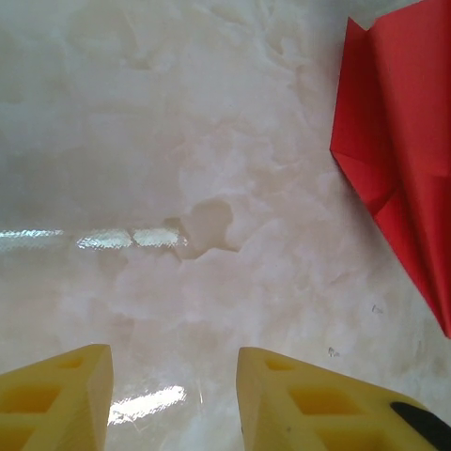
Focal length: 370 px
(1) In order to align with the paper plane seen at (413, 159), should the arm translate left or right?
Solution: right
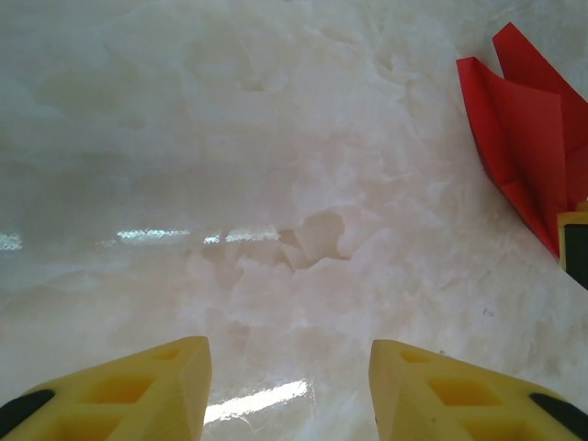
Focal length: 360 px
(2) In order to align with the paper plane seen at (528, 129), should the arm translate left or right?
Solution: right
